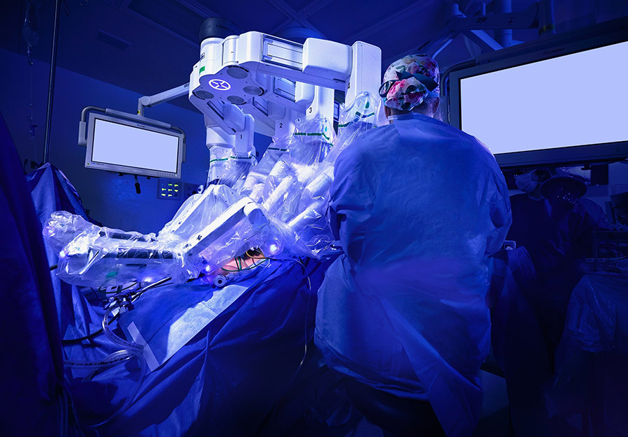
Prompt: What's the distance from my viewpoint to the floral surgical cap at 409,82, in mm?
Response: 1268 mm

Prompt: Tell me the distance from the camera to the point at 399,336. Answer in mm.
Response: 1051 mm

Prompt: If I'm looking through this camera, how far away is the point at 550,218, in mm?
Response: 1739 mm

